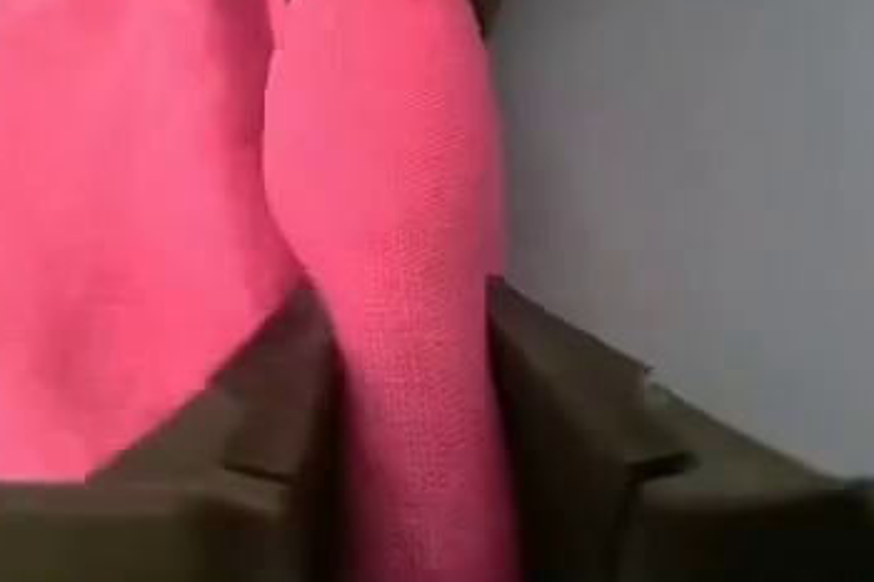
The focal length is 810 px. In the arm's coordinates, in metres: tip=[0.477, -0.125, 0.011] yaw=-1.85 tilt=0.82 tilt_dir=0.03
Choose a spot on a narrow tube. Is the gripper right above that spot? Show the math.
Narrow tube: at (388, 156)
Going straight down, the gripper lands at: (406, 331)
Offset right in the image ≈ 0.004 m
Offset up in the image ≈ 0.014 m
Image right, in the arm's axes = (cos(yaw), sin(yaw)) = (cos(-1.85), sin(-1.85)) = (-0.276, -0.961)
Image up, in the arm's axes = (-sin(yaw), cos(yaw)) = (0.961, -0.276)
Move = offset right × image right + offset up × image up = 0.004 × (-0.276, -0.961) + 0.014 × (0.961, -0.276) = (0.012, -0.008) m
Goal = tip + move = (0.477, -0.125) + (0.012, -0.008) = (0.489, -0.133) m
Length of the move = √(0.012² + (-0.008)²) = 0.014 m
Lined up (within 0.02 m)? 0.014 < 0.02, so yes
